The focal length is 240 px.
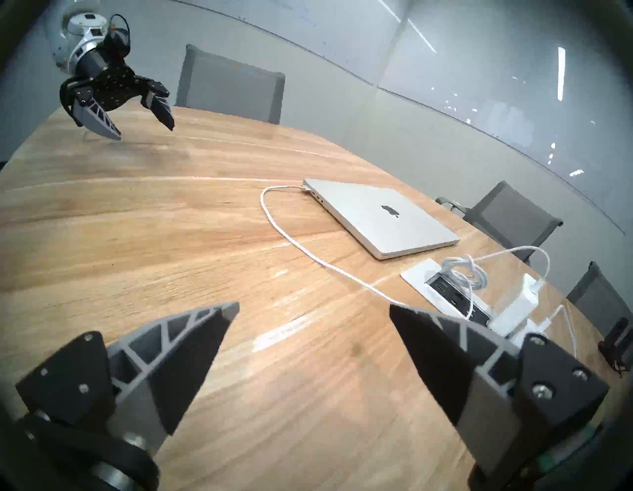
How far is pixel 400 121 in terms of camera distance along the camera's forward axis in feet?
8.29

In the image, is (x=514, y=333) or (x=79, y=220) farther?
(x=514, y=333)

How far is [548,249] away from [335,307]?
2.53m

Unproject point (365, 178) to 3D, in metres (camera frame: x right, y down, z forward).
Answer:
(0.154, -0.185, 0.706)

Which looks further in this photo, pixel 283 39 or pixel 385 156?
pixel 385 156

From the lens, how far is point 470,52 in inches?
74.94

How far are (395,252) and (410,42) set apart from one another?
120.61 inches

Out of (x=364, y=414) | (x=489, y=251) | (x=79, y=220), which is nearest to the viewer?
(x=364, y=414)

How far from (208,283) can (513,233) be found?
1478mm

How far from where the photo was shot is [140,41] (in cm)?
121.9

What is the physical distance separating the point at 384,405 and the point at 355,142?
3136mm

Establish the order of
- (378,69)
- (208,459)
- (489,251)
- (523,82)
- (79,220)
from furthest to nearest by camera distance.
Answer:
(378,69) → (523,82) → (489,251) → (79,220) → (208,459)

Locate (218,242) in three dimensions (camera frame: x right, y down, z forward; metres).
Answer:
(-0.099, 0.002, 0.249)

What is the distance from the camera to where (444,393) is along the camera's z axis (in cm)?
7.0

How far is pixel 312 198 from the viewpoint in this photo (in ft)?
1.43

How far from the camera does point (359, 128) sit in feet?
9.44

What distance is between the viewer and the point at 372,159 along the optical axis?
2825 millimetres

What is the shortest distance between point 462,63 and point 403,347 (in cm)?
287.3

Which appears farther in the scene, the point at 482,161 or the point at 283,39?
the point at 482,161

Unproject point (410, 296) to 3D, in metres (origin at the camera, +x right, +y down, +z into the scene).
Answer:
(0.122, 0.070, 0.294)

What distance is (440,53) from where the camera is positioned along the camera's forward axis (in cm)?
210.4

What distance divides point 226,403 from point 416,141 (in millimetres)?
2816

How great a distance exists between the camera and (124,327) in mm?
144
